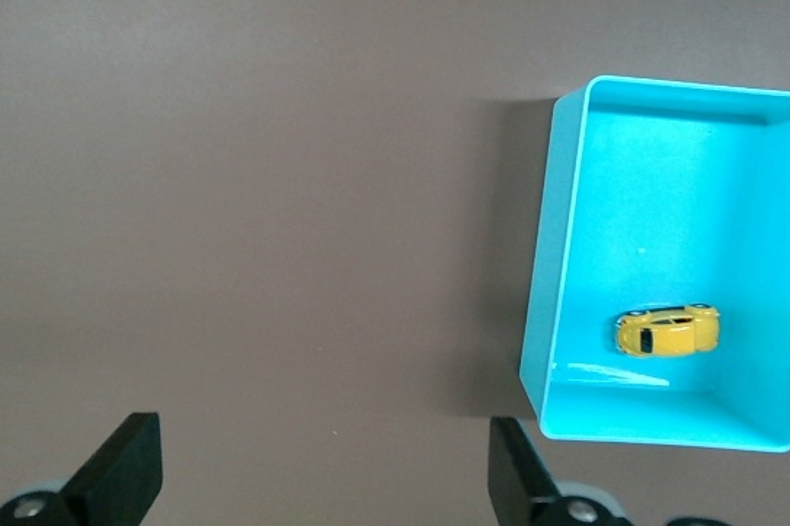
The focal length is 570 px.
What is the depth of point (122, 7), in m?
0.53
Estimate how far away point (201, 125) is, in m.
0.55
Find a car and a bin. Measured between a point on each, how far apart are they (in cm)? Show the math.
Car: pixel (667, 333), depth ≈ 56.4 cm
Bin: pixel (547, 269), depth ≈ 53.2 cm
Gap across the image ≈ 14.8 cm
Depth gap = 56.4 − 53.2 = 3.2 cm
Total distance = √(gap across the image² + depth gap²) = √(14.8² + 3.2²) = 15.1 cm
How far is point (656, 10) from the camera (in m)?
0.55
